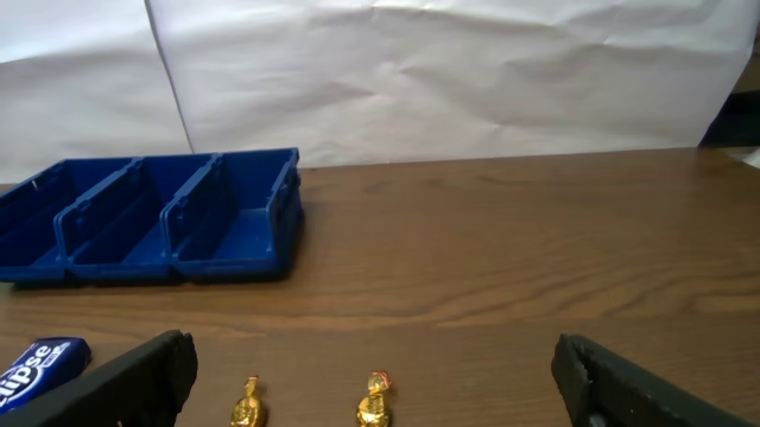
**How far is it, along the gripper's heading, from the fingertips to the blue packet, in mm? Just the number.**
119

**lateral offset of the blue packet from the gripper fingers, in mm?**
left: 240

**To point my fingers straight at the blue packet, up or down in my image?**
down

